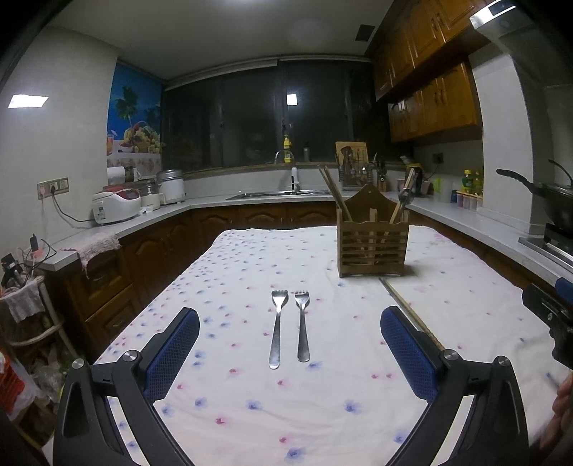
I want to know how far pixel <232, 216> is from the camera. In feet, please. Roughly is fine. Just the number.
5
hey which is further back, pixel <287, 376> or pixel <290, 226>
pixel <290, 226>
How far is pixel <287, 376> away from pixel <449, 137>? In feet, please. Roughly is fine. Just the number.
5
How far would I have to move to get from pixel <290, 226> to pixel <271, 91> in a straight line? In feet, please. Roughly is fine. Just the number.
5
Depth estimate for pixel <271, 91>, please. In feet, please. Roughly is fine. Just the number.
6
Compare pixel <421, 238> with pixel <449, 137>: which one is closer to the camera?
pixel <421, 238>
